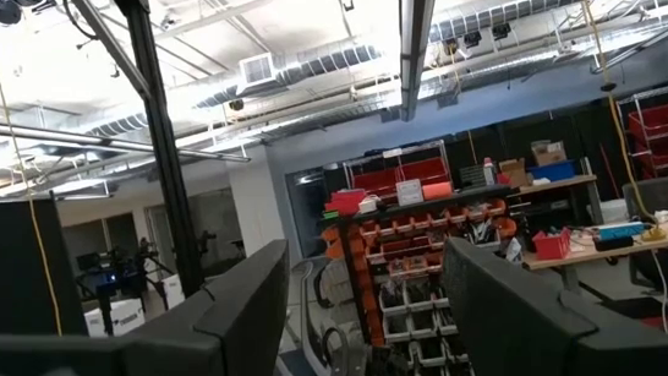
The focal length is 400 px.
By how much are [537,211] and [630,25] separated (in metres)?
2.278

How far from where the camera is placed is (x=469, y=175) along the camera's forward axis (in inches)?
194.56

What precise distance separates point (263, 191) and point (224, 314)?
556.7cm

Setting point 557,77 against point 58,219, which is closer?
point 58,219

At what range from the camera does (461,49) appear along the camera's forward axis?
15.210ft

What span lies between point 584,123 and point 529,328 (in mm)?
5515

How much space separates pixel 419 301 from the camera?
7.822 ft

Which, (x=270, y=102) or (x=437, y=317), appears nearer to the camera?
(x=437, y=317)

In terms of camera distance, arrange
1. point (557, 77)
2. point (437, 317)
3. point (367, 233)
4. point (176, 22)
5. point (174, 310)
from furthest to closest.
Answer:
point (557, 77)
point (176, 22)
point (367, 233)
point (437, 317)
point (174, 310)

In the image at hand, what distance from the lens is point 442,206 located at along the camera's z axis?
92.61 inches

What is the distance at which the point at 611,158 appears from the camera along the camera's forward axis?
455.3cm

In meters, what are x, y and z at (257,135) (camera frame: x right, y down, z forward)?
(-1.047, -0.718, 5.358)

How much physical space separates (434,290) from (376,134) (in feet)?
10.905

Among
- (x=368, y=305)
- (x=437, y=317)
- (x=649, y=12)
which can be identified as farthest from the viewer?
(x=649, y=12)

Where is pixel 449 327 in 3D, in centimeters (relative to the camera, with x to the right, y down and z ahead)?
(67.6, 81.7, 231.7)

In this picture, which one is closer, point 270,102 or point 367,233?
point 367,233

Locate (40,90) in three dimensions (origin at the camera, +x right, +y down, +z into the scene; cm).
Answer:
(-264.1, -88.2, 346.0)

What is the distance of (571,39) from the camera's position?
14.688 ft

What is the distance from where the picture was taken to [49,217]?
7.640 feet

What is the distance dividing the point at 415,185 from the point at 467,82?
3115 millimetres

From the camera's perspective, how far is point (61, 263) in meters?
2.330

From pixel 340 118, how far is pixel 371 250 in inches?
122.20

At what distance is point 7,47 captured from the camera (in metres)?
2.856
